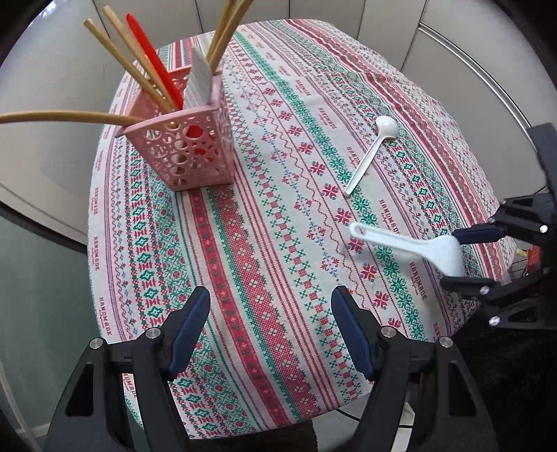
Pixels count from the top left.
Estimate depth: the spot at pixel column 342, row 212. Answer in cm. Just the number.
19.8

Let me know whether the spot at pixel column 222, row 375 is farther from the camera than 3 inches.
yes

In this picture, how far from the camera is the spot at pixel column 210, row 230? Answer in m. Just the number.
0.193

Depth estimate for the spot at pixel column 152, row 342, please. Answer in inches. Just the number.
2.6

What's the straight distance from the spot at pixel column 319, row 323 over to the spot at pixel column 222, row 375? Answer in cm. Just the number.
9.6

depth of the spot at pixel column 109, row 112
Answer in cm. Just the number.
27.2

